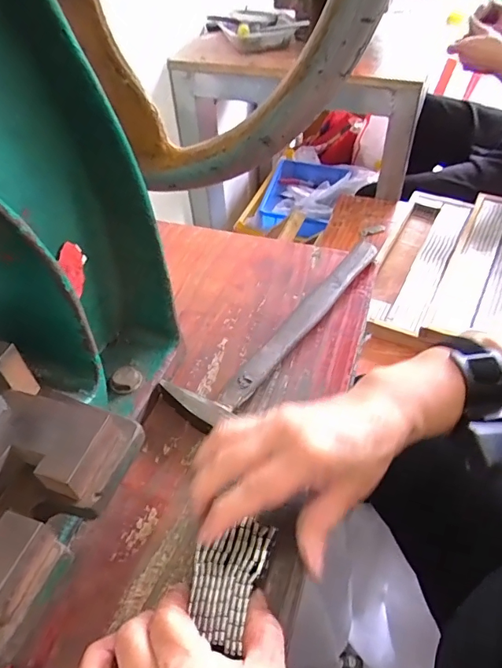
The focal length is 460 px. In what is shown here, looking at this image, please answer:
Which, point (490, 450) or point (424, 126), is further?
point (424, 126)

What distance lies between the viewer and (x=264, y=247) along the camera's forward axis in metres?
0.516

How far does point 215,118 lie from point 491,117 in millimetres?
696

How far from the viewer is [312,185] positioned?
1.570 metres

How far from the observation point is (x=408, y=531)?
561 mm

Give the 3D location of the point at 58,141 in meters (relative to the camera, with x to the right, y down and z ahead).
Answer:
(-0.118, -0.118, 0.295)

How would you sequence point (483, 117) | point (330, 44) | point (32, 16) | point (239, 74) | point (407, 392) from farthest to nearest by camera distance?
1. point (483, 117)
2. point (239, 74)
3. point (407, 392)
4. point (330, 44)
5. point (32, 16)

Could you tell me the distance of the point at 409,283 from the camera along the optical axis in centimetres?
76.5

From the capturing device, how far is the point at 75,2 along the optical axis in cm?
30.8

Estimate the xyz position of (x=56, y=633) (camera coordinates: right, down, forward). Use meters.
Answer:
(-0.116, 0.179, 0.268)

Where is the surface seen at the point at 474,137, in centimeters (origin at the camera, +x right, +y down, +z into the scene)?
(59.7, -52.1, 124.6)

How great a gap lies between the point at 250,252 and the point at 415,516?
15.15 inches

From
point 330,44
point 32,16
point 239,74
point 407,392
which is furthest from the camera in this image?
point 239,74

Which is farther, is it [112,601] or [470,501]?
[470,501]

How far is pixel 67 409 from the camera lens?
25.6 cm

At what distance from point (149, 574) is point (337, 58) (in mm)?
330

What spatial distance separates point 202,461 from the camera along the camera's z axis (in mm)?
278

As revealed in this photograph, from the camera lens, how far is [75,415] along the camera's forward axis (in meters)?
0.254

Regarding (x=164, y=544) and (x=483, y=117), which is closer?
(x=164, y=544)

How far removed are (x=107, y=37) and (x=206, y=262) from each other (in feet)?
0.764

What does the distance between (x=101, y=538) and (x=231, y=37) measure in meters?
1.029

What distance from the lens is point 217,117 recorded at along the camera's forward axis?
1109 mm

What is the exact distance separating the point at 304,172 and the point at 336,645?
1.340m
